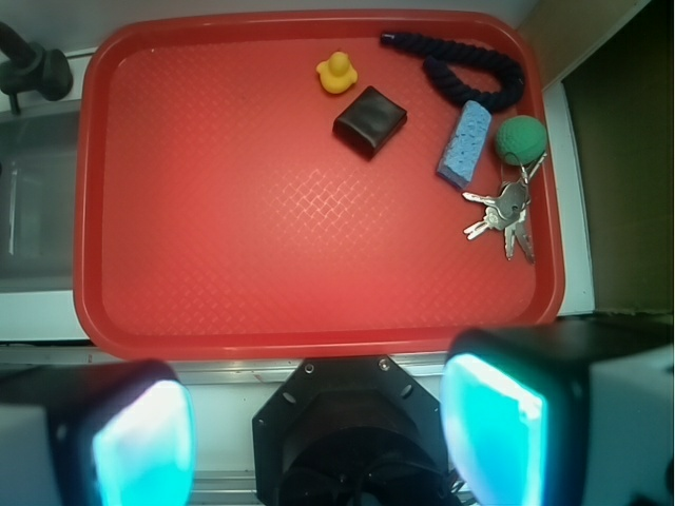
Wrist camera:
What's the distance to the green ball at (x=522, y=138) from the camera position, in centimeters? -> 27 centimeters, roughly.
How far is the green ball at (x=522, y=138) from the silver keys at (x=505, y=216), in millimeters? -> Somewhere around 65 millimeters.
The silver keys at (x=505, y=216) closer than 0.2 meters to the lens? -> no
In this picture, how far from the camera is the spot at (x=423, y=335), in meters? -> It's 0.28 meters away.
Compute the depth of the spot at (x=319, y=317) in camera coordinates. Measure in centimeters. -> The camera is 29 centimeters from the spot at (x=319, y=317).
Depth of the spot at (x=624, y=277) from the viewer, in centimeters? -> 27 centimeters from the camera.
